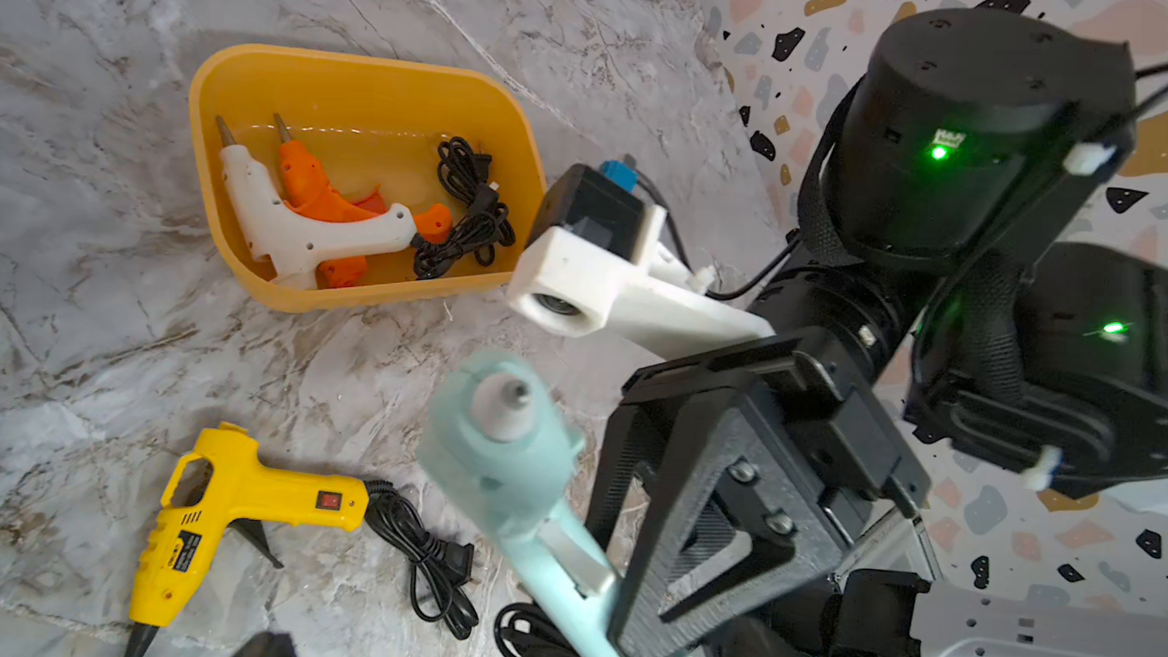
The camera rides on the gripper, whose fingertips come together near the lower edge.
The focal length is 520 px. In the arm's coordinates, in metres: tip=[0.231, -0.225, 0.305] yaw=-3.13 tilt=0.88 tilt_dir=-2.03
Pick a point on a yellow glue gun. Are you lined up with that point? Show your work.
Yellow glue gun: at (251, 492)
Spot straight below the gripper: (300, 561)
Offset right in the image ~ -0.036 m
Offset up in the image ~ 0.039 m
Image right, in the arm's axes = (cos(yaw), sin(yaw)) = (cos(-3.13), sin(-3.13)) = (-1.000, -0.012)
Image up, in the arm's axes = (-sin(yaw), cos(yaw)) = (0.012, -1.000)
Move = offset right * image right + offset up * image up = -0.036 * (-1.000, -0.012) + 0.039 * (0.012, -1.000) = (0.036, -0.039) m
Target = tip + move = (0.231, -0.225) + (0.036, -0.039) = (0.267, -0.264) m
Length of the move = sqrt(0.036**2 + (-0.039)**2) = 0.053 m
Lined up (within 0.02 m)? 0.053 >= 0.02, so no
